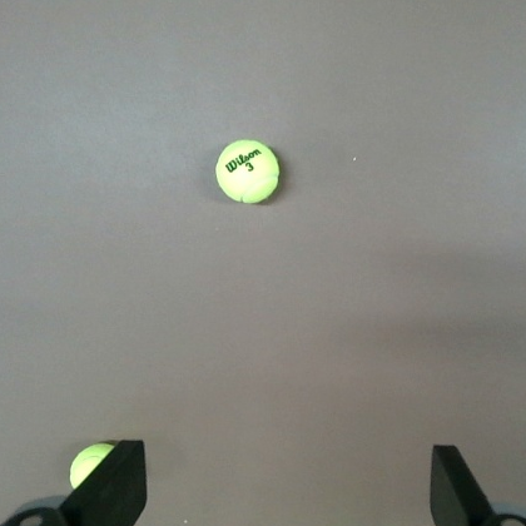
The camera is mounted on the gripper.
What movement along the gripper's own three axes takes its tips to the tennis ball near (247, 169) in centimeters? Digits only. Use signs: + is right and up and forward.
(-6.7, +15.6, +36.3)
